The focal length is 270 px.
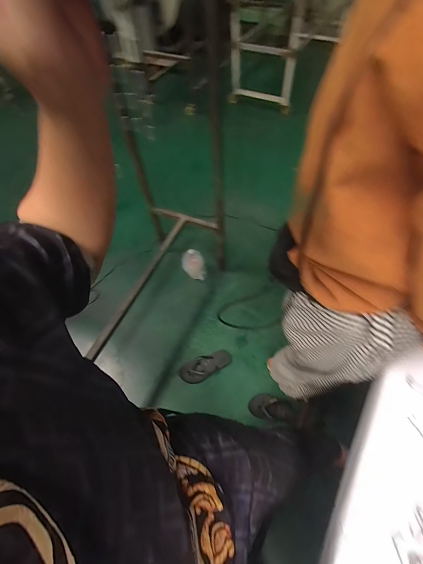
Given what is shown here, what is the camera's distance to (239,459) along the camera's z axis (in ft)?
1.49

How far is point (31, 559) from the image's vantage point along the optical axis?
0.15 meters

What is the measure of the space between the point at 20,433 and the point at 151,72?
2782 mm

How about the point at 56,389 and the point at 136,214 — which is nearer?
the point at 56,389

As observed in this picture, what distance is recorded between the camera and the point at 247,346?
1.31m

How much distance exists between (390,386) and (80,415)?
0.45 metres

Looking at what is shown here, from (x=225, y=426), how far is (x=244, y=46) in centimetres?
283.2

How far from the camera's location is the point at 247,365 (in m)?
1.28

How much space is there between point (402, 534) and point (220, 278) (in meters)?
1.24

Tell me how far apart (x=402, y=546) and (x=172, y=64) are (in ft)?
9.78

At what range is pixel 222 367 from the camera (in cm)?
125.5

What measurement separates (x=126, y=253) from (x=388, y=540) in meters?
1.50

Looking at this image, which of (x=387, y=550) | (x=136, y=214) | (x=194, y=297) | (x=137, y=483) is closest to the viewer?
(x=137, y=483)

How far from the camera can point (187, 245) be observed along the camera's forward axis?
1.59 meters

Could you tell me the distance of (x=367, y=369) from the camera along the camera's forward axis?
0.47 meters

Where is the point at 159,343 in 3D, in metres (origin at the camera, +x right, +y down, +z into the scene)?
(-0.260, 0.308, 1.365)

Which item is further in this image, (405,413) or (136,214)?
(136,214)

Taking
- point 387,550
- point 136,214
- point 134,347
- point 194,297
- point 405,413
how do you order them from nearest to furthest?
point 387,550 < point 405,413 < point 134,347 < point 194,297 < point 136,214

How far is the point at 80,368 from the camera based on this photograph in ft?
0.81

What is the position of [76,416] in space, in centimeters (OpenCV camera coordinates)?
(-10.9, 10.9, 22.1)

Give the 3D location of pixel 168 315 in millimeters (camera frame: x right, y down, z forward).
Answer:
(-226, 174, 1438)

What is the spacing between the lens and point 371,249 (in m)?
0.28

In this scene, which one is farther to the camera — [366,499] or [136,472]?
[366,499]
